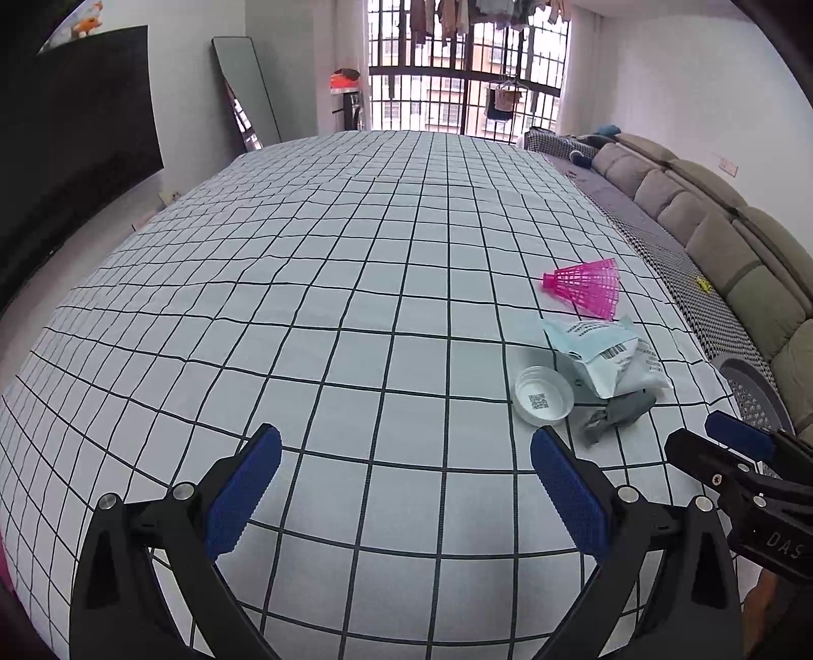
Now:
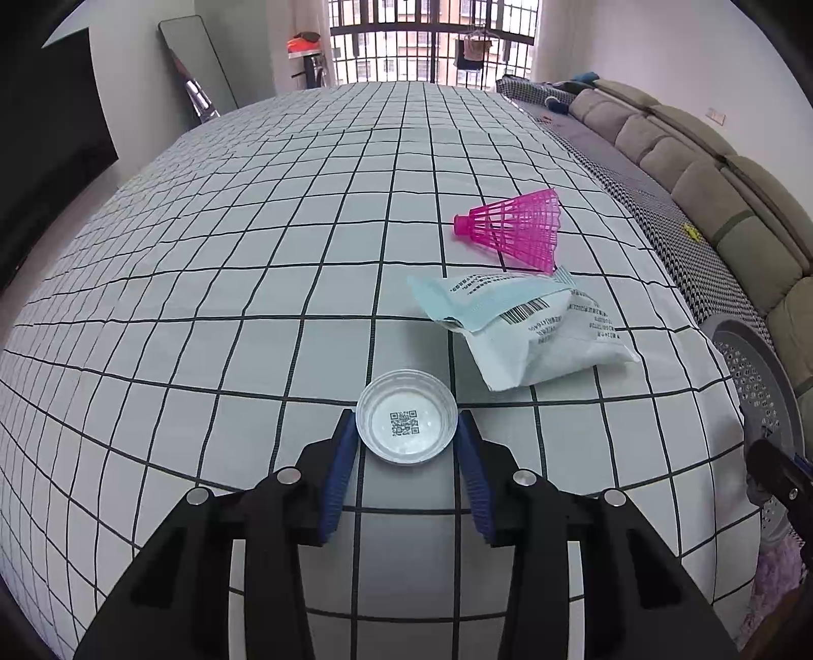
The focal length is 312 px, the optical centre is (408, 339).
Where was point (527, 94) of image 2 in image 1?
[553, 148]
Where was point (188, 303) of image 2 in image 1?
[327, 315]
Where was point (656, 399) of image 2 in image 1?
[681, 407]
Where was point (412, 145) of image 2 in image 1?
[487, 205]
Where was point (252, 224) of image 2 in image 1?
[370, 256]
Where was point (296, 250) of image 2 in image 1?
[423, 285]
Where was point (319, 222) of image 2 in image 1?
[435, 264]
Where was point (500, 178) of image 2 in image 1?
[562, 242]
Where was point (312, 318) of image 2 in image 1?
[456, 339]
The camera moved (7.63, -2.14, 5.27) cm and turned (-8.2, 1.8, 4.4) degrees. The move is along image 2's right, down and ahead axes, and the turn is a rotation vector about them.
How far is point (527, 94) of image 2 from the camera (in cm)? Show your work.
In image 1: (553, 148)
Lens distortion: too large to triangulate
Depth ≈ 179.7 cm
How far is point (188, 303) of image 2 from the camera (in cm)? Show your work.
In image 1: (327, 315)
Lens distortion: too large to triangulate
Depth ≈ 17.1 cm
